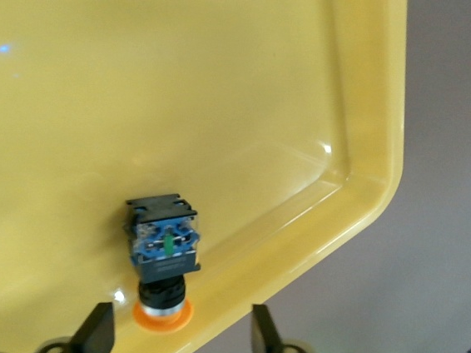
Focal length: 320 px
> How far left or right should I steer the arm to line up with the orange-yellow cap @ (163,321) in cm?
Left by 1.6 cm.
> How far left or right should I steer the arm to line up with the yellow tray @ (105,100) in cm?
Left by 4.0 cm.
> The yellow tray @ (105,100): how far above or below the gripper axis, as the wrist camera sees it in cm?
Up by 11.0 cm.
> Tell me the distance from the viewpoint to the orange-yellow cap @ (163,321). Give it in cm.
20.1 cm.
